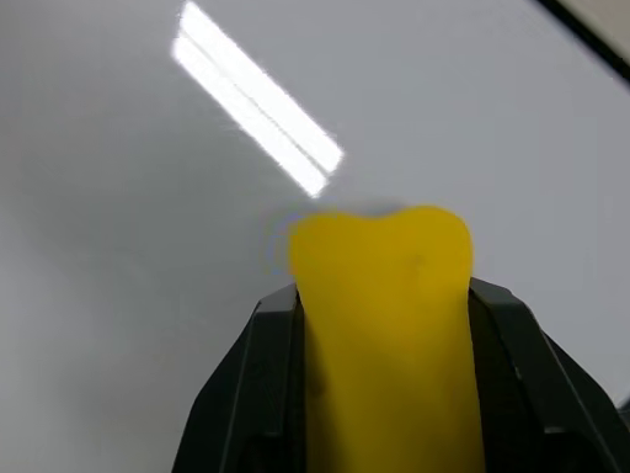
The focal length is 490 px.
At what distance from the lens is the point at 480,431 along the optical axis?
0.07 meters

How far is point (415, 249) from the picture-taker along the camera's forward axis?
0.285 ft

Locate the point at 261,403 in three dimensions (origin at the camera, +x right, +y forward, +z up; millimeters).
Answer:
(-7, 63, -22)

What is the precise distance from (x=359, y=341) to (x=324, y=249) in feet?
0.06

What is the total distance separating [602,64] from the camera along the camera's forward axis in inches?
4.49

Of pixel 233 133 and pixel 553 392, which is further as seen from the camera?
pixel 233 133

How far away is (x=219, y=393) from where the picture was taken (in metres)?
0.07

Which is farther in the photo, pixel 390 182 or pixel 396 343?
pixel 390 182

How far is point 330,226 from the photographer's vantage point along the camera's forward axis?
9.0 centimetres

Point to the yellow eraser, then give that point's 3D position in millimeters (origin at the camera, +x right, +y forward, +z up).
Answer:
[384, 330], at (12, 82, -16)

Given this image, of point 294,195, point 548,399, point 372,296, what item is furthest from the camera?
point 294,195

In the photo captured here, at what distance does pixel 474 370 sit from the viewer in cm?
7.9

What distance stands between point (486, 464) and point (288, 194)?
70 millimetres

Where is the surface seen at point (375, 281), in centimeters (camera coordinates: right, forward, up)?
(1.1, 8.5, -0.8)

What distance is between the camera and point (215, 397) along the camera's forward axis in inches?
2.59

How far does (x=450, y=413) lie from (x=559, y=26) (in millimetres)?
96

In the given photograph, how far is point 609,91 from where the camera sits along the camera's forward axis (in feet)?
0.37
